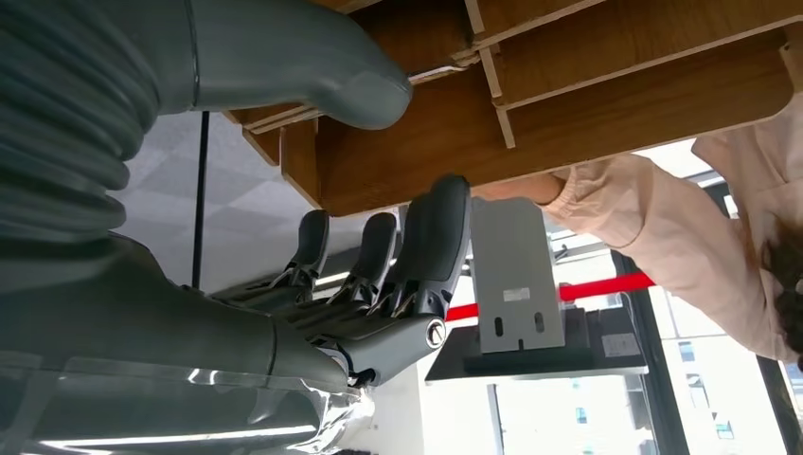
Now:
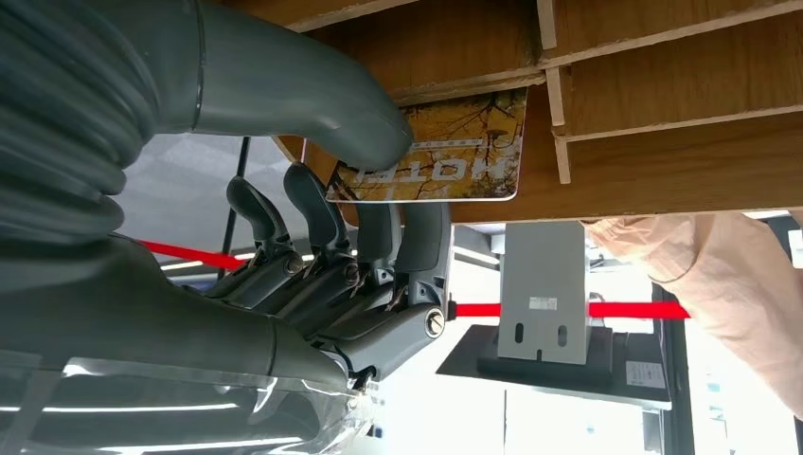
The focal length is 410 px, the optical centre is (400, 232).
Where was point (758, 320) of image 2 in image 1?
[704, 269]
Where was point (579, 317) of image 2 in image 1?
[551, 302]
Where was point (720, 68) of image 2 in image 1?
[612, 34]
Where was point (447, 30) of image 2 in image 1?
[394, 31]
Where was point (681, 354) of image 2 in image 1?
[652, 325]
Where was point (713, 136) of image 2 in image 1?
[621, 91]
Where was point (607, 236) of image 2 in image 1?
[563, 214]
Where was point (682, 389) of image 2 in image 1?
[658, 360]
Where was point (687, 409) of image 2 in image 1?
[667, 377]
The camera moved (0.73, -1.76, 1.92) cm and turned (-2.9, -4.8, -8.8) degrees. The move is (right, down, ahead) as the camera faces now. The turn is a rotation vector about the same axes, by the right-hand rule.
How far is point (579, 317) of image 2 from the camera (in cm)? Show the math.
Match in image 1: (551, 302)
Lens distortion: small
With the camera's turn undone = (551, 302) rotated by (2.9, 4.8, 8.8) degrees = (578, 308)
Shift in y = 308 - 317 = -9 px, too small to triangulate
Depth by eye ≈ 92.9 cm
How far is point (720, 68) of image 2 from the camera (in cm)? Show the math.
Match in image 1: (612, 34)
Lens distortion: small
With the camera's turn undone = (612, 34) rotated by (2.9, 4.8, 8.8) degrees = (696, 37)
Shift in y = 37 - 68 = -31 px
Pixels from centre = 37 - 232 = -195 px
Depth = (focal length · move down - pixels from centre · move ahead) / shift = (410 · (-1.76) - (-195) · 1.92) / (-31) = (-721.6 - (-374.4)) / (-31) = -347.2 / (-31) = 11.2 cm
